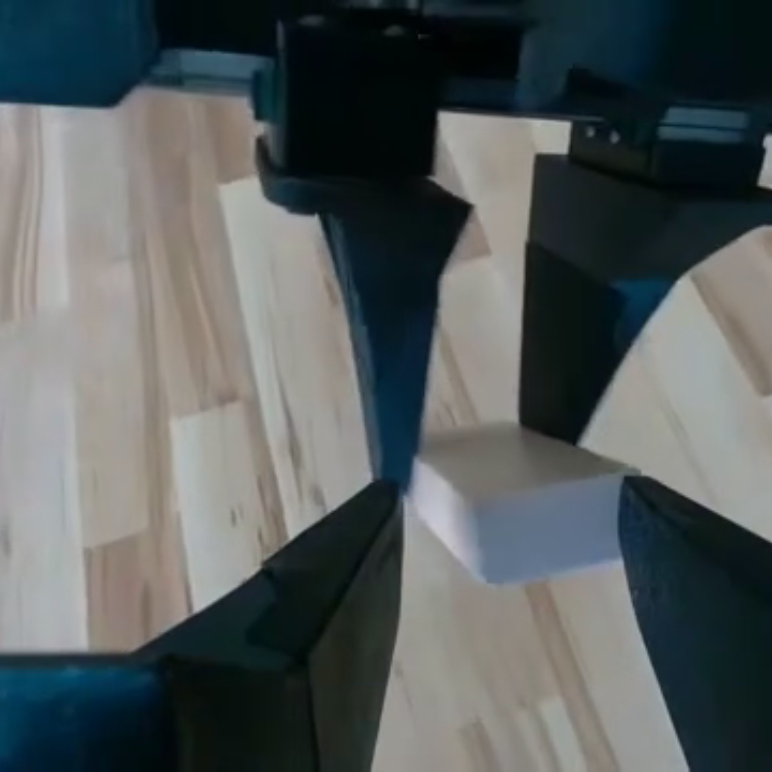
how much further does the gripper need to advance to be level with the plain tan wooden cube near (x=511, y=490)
That'd be 0.6 centimetres.
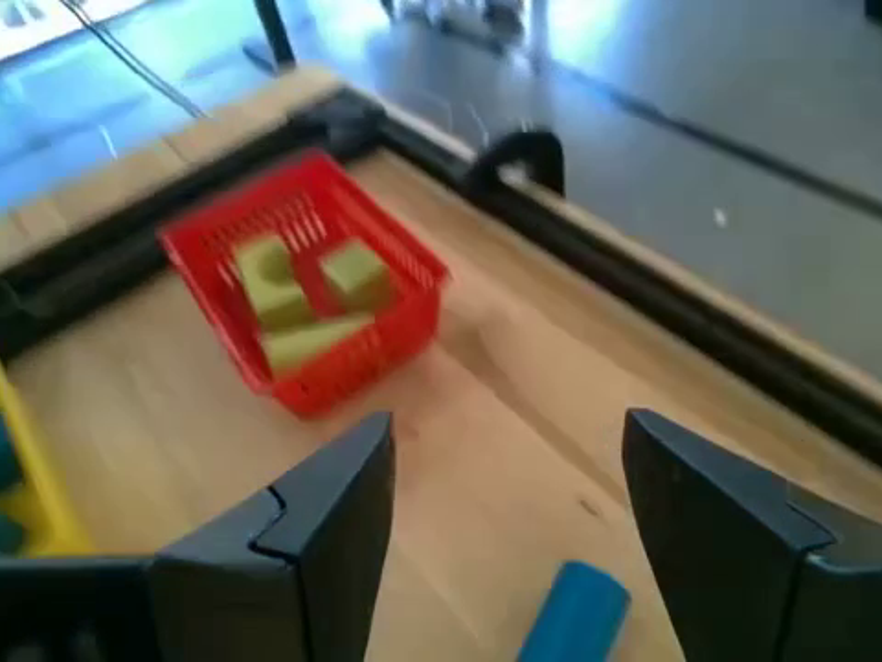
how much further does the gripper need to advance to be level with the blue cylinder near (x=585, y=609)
That'd be 8.3 centimetres.
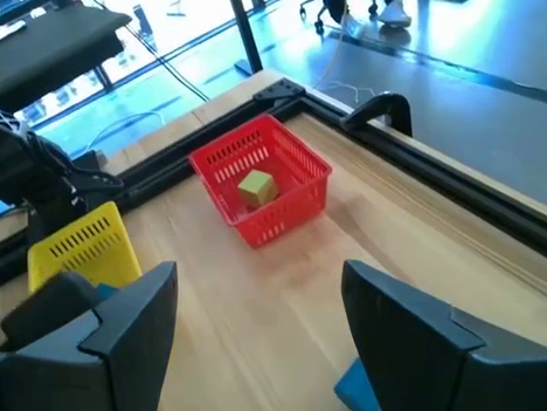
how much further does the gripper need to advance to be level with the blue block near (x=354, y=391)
That'd be 9.4 centimetres.
